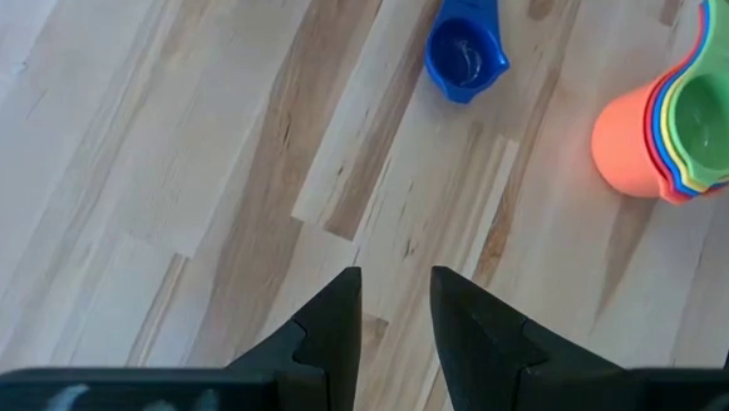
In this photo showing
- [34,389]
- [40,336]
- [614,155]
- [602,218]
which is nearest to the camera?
[34,389]

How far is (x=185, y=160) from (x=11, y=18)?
0.418 feet

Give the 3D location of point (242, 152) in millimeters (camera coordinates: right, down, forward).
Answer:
(-78, -34, 261)

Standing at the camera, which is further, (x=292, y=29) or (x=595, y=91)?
(x=595, y=91)

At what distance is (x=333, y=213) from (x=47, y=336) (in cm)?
18.3

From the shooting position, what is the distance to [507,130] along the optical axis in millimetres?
297

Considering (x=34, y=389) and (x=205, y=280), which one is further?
(x=205, y=280)

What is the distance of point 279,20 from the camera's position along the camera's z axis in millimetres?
271

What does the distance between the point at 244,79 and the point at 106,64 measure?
0.270 ft

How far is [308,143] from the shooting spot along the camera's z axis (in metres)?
0.27

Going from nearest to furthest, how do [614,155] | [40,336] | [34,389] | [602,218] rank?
1. [34,389]
2. [40,336]
3. [614,155]
4. [602,218]

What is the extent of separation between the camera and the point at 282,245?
0.26 meters

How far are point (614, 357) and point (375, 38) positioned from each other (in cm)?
29.2

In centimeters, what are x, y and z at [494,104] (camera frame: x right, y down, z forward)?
(9.5, -7.3, 29.6)

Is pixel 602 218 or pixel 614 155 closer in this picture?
pixel 614 155

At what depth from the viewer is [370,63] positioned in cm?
28.1

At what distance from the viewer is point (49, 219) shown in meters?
0.24

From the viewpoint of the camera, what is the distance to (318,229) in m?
0.27

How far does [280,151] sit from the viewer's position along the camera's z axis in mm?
265

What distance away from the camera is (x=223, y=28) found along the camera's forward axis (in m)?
0.26

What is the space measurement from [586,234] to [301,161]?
0.22 metres

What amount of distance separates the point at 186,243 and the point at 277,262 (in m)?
0.06

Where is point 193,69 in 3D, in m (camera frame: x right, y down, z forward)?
(-0.108, -0.086, 0.258)
